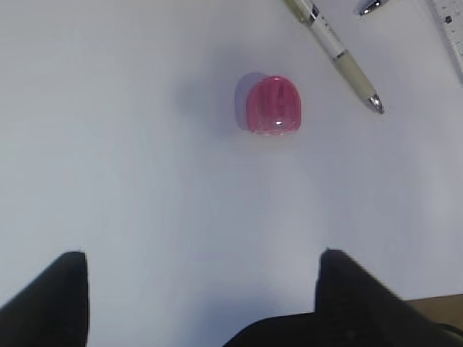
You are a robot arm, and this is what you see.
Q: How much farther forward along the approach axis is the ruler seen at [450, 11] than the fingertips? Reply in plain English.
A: Only counting the approach direction, the ruler seen at [450, 11] is forward of the fingertip plane by 31.1 cm.
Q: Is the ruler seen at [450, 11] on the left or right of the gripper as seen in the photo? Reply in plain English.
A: To grasp the ruler seen at [450, 11], the jaws have to slide right.
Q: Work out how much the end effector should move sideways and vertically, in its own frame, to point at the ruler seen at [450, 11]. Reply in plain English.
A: The sideways and vertical offset from the gripper's axis to the ruler seen at [450, 11] is 19.5 cm right and 3.4 cm up.
